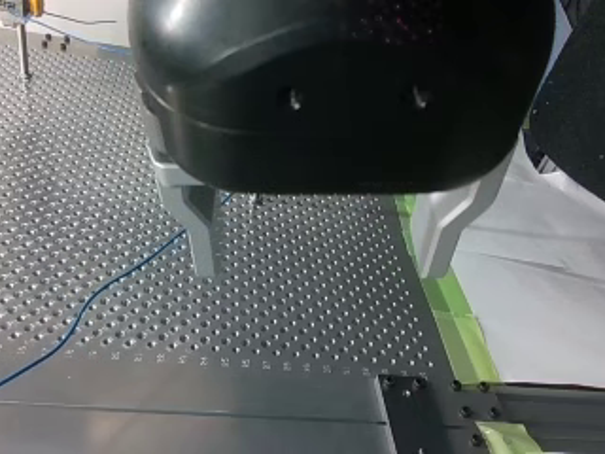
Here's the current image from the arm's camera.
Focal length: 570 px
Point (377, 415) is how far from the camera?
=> About 527 millimeters.
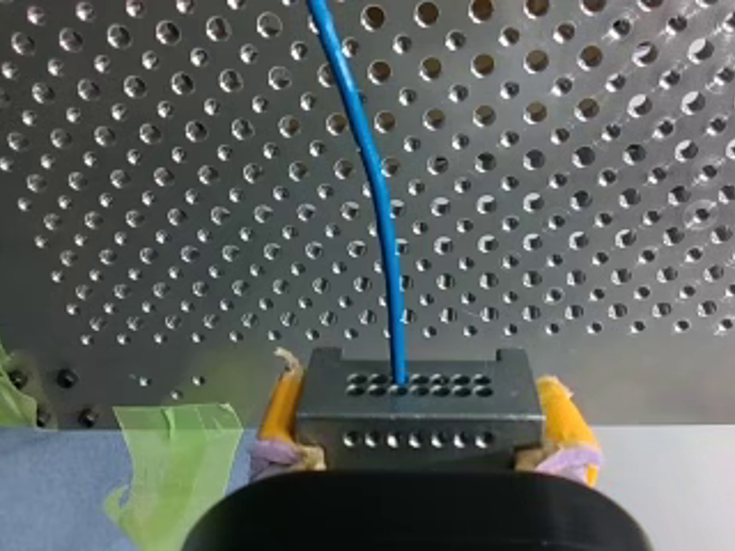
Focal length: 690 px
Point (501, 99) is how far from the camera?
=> About 273 millimeters.
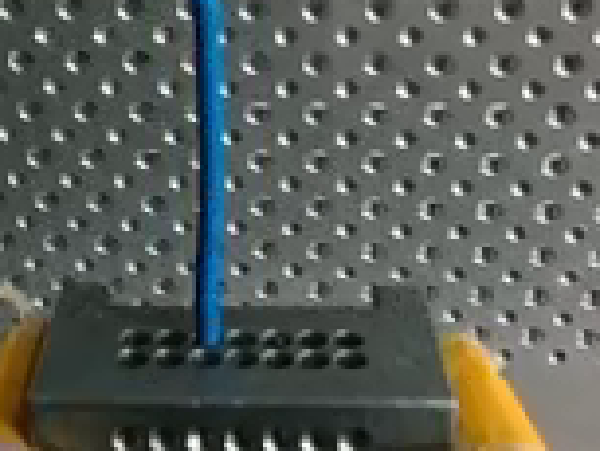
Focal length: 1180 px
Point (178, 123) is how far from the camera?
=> About 405 millimeters.
